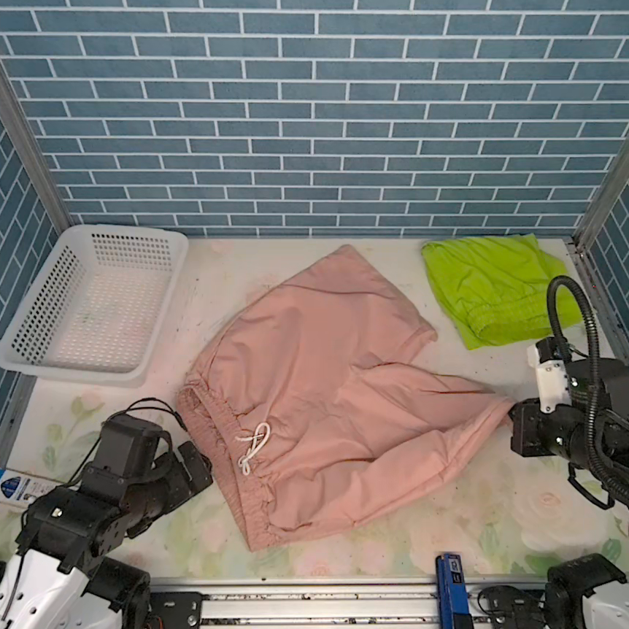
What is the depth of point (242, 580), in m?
0.807
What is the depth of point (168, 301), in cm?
100.6
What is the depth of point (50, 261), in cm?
107.8
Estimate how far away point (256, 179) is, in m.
1.165
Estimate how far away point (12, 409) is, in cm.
102.7
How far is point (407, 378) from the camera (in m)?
0.992
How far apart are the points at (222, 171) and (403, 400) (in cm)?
60.0
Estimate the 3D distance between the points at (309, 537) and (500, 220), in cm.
82.7
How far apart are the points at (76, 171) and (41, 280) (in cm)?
26.1
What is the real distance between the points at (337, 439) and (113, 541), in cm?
43.4
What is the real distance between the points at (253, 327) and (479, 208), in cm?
58.1
